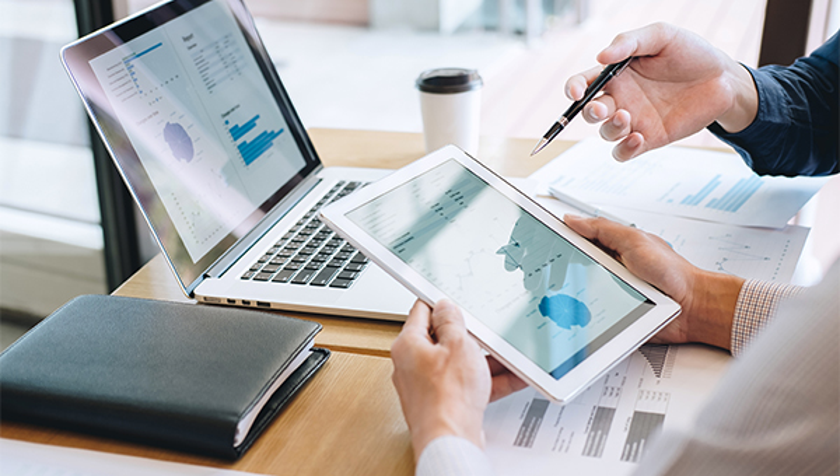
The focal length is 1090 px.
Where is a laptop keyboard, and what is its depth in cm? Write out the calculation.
Location: (312, 251)
Edge pixels: (244, 279), (366, 184)
Size in the image = √((366 - 244)² + (279 - 184)²) = 155 px
Physical size ≈ 12.7 cm
Depth = focal length × physical size / size in the image = 1090 × 12.7 / 155 = 89.3 cm
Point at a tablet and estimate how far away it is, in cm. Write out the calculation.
Location: (503, 269)
Edge pixels: (366, 188), (637, 347)
Size in the image = √((637 - 366)² + (347 - 188)²) = 314 px
Physical size ≈ 22.7 cm
Depth = focal length × physical size / size in the image = 1090 × 22.7 / 314 = 78.8 cm
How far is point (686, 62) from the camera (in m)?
0.988
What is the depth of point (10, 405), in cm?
73.3
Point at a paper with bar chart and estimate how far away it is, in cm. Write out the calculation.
Location: (676, 184)
Edge pixels: (534, 172), (808, 198)
Size in the image = √((808 - 534)² + (198 - 172)²) = 275 px
Physical size ≈ 26.0 cm
Depth = focal length × physical size / size in the image = 1090 × 26.0 / 275 = 103.1 cm
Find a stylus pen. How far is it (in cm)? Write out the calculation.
Location: (583, 101)
Edge pixels: (531, 154), (630, 56)
Size in the image = √((630 - 531)² + (154 - 56)²) = 139 px
Physical size ≈ 12.2 cm
Depth = focal length × physical size / size in the image = 1090 × 12.2 / 139 = 95.7 cm
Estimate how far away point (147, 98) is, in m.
0.864
